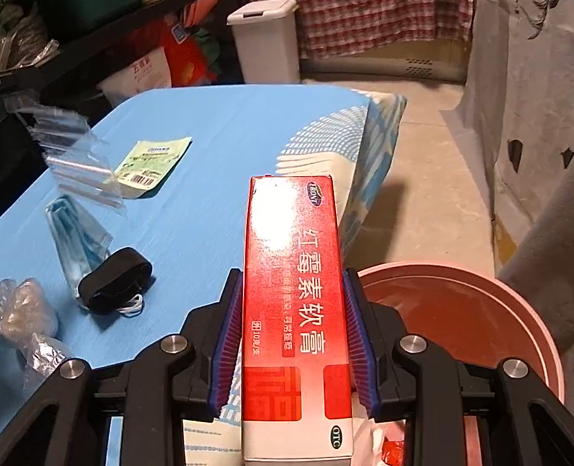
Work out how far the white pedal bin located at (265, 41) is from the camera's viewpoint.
The depth is 97.5 centimetres.
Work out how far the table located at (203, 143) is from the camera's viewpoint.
The depth is 44.7 centimetres.
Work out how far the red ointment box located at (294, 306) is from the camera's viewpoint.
The depth is 11.0 centimetres.
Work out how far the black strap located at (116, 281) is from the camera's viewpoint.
The depth is 26.9 centimetres.
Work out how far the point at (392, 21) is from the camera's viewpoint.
The depth is 98.1 centimetres.
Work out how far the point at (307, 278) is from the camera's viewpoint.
The depth is 11.5 centimetres.
